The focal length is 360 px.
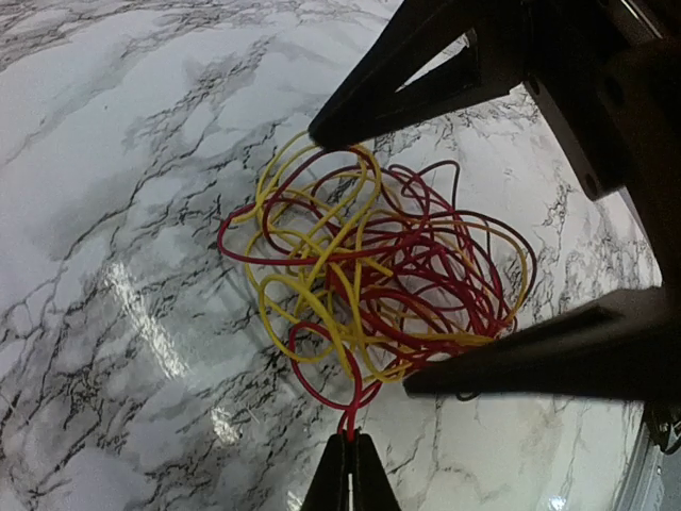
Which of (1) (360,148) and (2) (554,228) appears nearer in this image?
(1) (360,148)

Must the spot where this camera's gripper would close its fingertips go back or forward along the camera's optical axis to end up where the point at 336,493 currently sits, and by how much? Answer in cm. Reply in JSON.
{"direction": "back", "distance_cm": 3.0}

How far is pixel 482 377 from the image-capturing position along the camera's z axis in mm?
75

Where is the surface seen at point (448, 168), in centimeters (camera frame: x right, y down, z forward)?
(6.6, -6.1, 22.2)

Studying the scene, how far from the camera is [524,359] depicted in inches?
2.72

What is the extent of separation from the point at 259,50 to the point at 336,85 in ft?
0.180

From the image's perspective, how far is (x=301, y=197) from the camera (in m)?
0.165

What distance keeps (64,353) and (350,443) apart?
104 millimetres

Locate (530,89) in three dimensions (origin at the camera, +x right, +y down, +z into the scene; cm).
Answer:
(6.8, -6.4, 11.1)

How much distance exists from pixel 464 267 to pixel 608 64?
13.4 centimetres

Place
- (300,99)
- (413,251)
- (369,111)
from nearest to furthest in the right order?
(369,111)
(413,251)
(300,99)

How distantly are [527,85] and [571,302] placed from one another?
18.6 centimetres

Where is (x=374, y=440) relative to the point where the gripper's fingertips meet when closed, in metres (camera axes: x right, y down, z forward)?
(0.010, 0.020, 0.043)

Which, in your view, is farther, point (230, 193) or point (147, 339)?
point (230, 193)

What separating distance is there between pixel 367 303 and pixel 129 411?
0.103 metres

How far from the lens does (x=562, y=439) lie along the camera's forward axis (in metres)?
0.181

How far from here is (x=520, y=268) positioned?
217mm

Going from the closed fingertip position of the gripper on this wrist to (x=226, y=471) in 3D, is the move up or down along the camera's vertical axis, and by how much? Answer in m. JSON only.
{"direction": "down", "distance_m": 0.021}

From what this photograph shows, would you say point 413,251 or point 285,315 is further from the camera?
point 413,251

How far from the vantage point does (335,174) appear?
18.0 cm

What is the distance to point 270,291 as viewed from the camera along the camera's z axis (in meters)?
0.142

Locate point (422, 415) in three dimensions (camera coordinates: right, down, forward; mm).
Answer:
(34, 69, 149)

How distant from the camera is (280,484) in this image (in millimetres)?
115

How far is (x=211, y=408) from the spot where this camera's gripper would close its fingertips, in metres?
0.055

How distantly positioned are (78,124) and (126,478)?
6.04 inches

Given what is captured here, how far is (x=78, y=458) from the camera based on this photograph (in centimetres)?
8.7

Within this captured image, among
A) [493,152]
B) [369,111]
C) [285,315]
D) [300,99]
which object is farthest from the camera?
[493,152]
